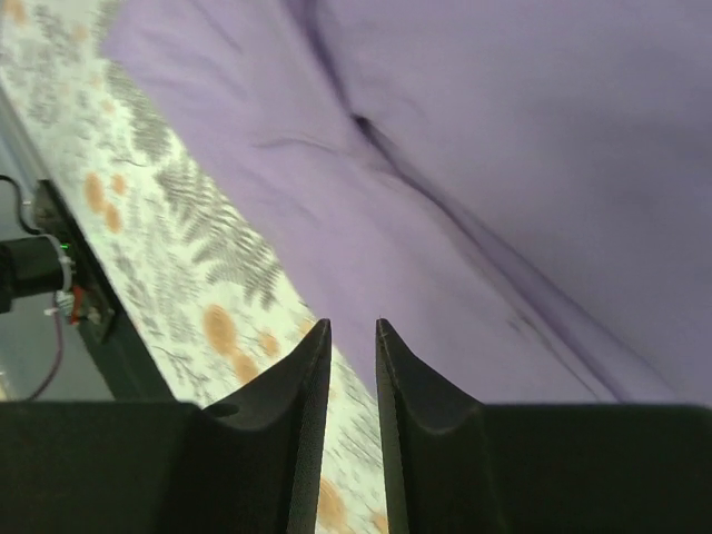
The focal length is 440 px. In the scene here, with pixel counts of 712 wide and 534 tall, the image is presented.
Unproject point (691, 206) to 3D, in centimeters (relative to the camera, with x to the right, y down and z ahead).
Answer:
(11.8, -2.3, 15.3)

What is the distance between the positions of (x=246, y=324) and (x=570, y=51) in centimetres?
25.6

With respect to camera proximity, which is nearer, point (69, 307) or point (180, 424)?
point (180, 424)

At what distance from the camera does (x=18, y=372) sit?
0.695 m

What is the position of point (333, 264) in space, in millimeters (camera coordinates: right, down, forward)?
(-14, -5, 258)

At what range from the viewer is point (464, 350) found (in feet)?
0.712

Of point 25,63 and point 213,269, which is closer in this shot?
point 213,269

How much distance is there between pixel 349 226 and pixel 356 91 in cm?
7.1

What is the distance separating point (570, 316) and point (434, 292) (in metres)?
0.064

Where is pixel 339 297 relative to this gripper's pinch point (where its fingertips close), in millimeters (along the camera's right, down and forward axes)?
(-8, -4, 111)

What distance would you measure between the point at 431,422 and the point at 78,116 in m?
0.485

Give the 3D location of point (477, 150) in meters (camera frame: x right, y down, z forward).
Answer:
(0.054, -0.054, 0.194)

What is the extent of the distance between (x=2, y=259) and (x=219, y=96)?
0.305 m

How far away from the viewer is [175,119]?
0.325 metres

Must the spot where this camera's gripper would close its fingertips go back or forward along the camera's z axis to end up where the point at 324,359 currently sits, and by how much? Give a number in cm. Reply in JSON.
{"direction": "back", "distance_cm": 2.0}

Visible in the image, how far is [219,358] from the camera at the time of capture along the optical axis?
13.77 inches

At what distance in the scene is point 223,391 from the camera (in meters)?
0.355

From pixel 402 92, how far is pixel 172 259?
0.246 meters

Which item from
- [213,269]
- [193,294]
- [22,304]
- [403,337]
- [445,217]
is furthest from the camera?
[22,304]

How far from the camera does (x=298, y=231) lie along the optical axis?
0.270m

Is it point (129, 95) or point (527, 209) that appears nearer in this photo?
point (527, 209)

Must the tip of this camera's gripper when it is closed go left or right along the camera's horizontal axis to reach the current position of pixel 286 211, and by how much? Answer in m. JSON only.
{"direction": "left", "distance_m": 0.042}

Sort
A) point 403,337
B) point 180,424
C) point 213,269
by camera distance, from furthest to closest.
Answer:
point 213,269 → point 403,337 → point 180,424

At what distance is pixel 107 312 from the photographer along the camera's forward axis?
45.2 centimetres

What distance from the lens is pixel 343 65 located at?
22.8 centimetres

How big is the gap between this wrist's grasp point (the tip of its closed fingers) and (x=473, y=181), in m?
0.095

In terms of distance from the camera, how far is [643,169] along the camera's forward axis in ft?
0.521
